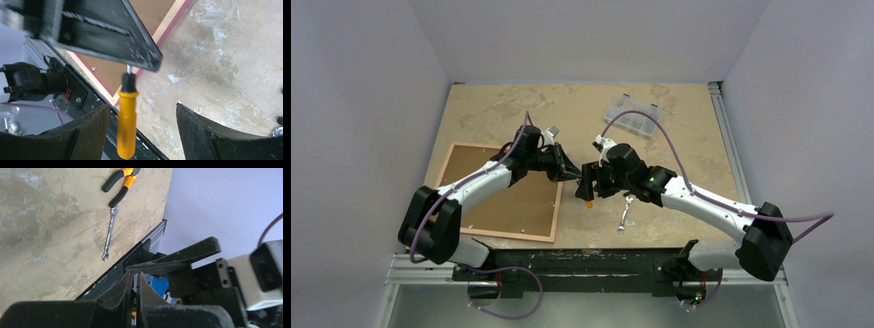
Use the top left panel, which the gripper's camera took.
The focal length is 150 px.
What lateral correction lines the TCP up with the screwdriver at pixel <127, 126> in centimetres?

left: 1.4 cm

